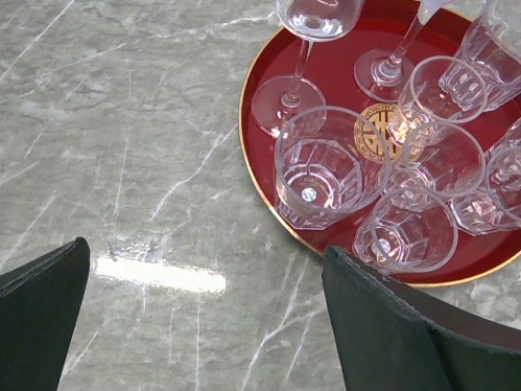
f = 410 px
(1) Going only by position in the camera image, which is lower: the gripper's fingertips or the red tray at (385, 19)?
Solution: the gripper's fingertips
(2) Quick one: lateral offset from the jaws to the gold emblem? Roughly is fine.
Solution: 161 mm to the right
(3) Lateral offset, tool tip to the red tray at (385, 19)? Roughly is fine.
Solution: 180 mm to the right
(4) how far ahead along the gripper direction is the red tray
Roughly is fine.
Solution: 355 mm
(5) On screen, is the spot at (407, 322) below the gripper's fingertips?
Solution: yes
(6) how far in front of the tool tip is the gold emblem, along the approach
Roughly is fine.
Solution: 250 mm
